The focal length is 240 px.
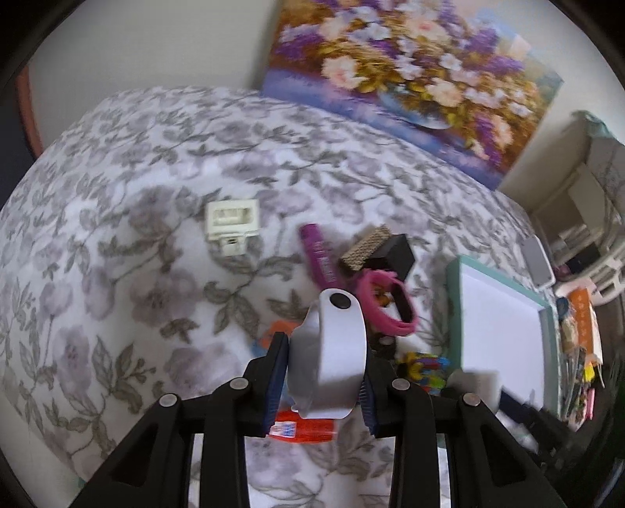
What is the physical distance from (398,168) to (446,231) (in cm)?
13.4

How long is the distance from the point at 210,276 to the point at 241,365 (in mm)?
87

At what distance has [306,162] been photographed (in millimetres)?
311

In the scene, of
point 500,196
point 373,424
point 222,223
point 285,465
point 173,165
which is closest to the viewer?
point 373,424

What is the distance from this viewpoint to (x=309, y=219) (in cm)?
26.8

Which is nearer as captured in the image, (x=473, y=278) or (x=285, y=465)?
(x=285, y=465)

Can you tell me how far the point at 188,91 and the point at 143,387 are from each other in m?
0.573

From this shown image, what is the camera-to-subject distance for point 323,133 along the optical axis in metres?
0.361

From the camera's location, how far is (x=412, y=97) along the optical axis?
1.146 ft

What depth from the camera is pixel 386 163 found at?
360 millimetres

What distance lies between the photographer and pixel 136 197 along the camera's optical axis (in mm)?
223

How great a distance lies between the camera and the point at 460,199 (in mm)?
379

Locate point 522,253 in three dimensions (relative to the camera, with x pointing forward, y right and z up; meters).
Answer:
(0.382, 0.452, 0.049)

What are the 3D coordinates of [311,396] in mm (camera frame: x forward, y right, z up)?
(85, -2, -47)

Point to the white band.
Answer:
(332, 351)

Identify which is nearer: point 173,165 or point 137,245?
point 137,245

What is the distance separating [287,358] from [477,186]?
56.9 centimetres

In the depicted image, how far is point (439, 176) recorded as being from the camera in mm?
393
